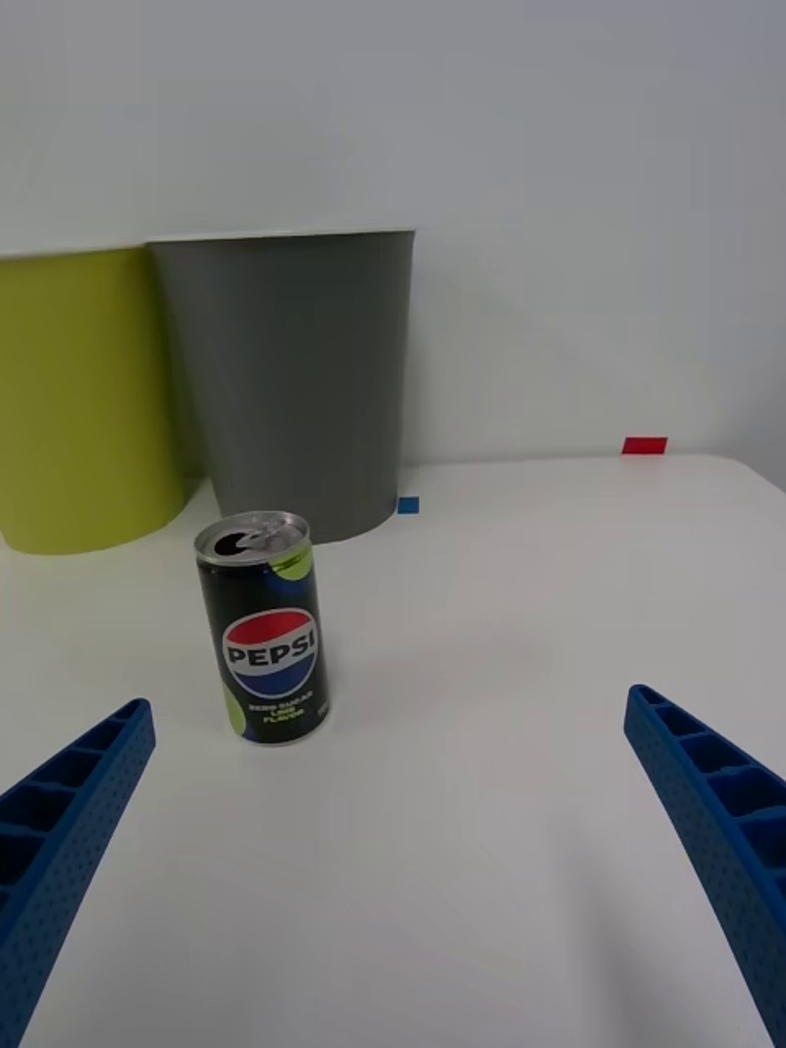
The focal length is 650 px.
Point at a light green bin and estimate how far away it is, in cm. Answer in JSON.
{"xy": [81, 403], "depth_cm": 47.7}
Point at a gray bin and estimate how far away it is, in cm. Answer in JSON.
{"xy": [295, 377], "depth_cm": 44.9}
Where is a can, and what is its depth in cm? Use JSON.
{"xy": [264, 626], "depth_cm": 28.3}
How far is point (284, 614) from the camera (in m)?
0.284
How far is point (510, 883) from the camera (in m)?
0.240
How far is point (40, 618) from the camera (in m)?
0.433
